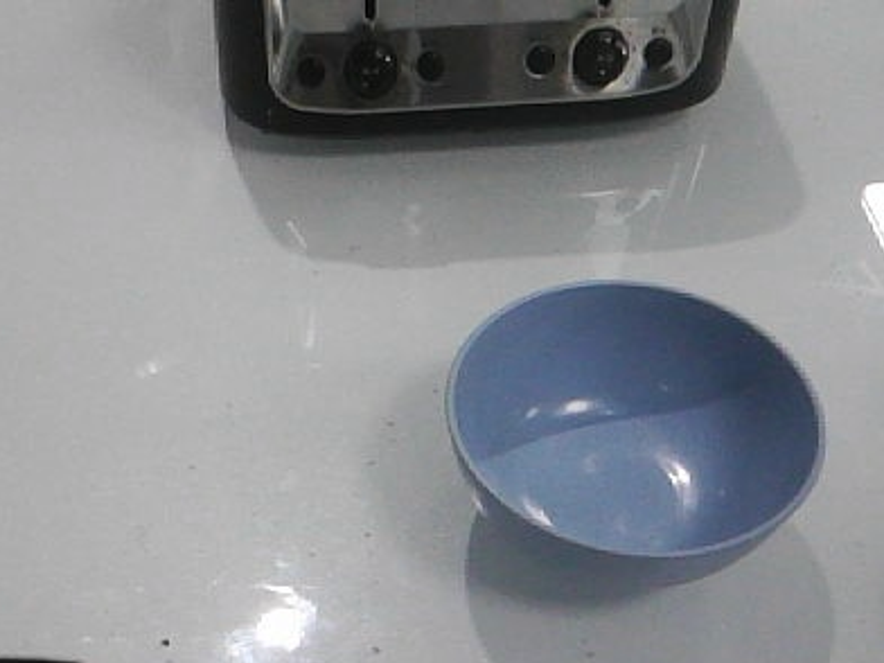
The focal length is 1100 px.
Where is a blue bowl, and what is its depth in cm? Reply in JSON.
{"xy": [634, 427], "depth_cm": 46.1}
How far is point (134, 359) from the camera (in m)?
0.50
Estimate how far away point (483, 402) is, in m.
0.44
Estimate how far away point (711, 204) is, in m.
0.56
